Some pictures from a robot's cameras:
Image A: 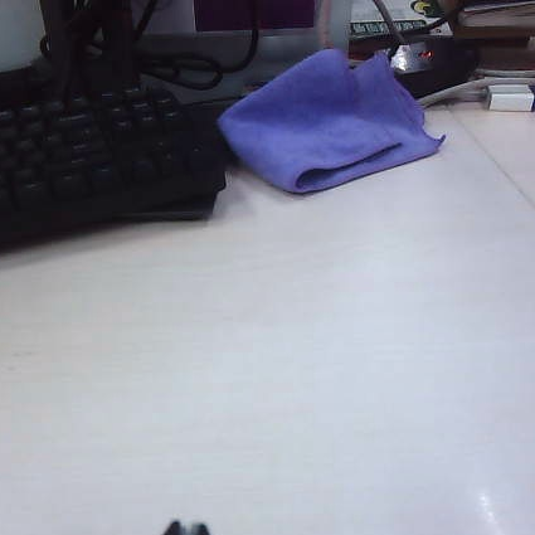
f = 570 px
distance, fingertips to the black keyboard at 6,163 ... 36.3 cm
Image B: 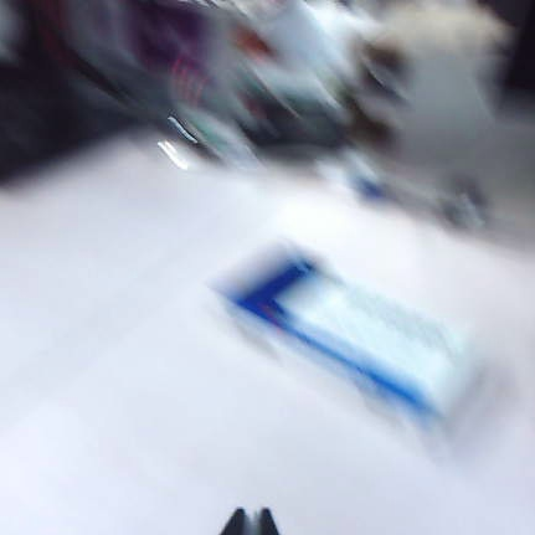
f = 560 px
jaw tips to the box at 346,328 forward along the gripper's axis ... 27.6 cm
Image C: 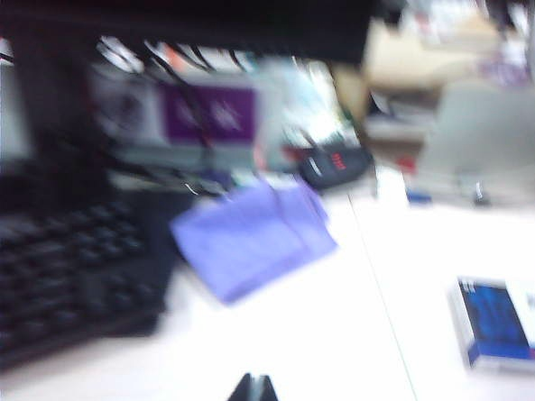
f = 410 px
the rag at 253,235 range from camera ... 46.9 cm
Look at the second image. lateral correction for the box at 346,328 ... Right
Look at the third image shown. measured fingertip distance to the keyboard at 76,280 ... 33.6 cm
